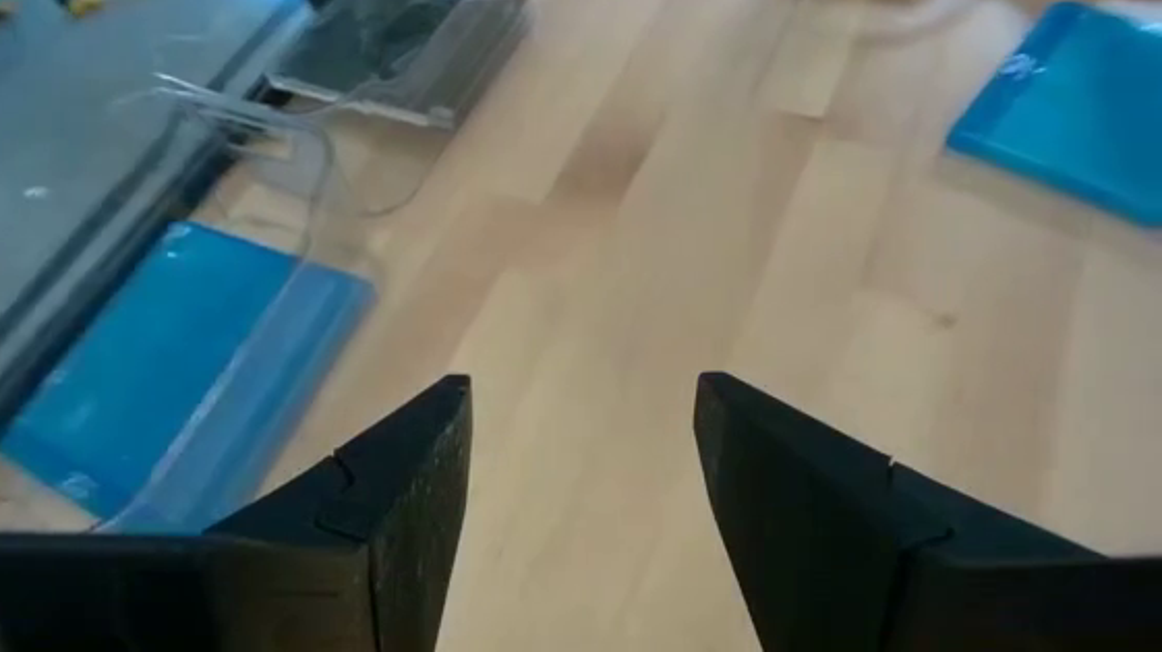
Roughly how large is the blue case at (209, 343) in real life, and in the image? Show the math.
True size ≈ 17.9 cm
Opposite edges: (95, 514), (271, 251)
Apparent size = √((271 - 95)² + (514 - 251)²) = 316 px
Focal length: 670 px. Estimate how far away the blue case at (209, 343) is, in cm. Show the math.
Distance = focal length · true size / apparent size = 670 · 17.9 / 316 = 38.0 cm
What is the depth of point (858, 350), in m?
0.343
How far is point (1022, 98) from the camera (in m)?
0.392
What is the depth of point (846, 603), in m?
0.065
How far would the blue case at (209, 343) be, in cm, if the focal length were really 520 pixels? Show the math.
Distance = focal length · true size / apparent size = 520 · 17.9 / 316 = 29.5 cm
